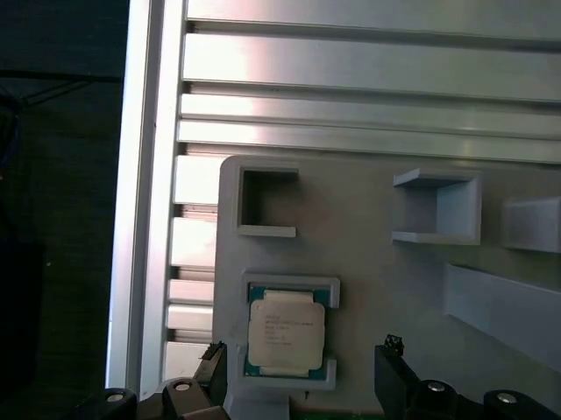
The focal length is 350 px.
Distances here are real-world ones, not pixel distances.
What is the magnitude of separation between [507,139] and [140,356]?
0.274 meters

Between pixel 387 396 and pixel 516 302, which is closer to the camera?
pixel 387 396

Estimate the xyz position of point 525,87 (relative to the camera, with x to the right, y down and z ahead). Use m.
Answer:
(0.157, -0.081, 0.219)

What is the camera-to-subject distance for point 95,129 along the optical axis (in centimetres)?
106.2

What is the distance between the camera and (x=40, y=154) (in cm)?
106.2

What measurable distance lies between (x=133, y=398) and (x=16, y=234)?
1227mm

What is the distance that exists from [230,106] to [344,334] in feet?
0.525

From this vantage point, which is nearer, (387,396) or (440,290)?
(387,396)

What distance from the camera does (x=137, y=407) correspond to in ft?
0.326

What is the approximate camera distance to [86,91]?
106.6 centimetres

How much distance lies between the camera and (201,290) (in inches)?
8.67

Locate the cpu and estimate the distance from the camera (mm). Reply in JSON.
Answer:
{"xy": [284, 340], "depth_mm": 197}

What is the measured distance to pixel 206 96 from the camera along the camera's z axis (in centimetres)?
22.3

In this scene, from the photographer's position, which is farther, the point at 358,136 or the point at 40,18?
the point at 40,18

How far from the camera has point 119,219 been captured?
8.68 inches

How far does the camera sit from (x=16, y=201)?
3.474ft

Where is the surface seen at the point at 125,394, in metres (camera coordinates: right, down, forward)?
(-0.044, 0.052, 0.099)

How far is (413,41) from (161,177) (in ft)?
0.603
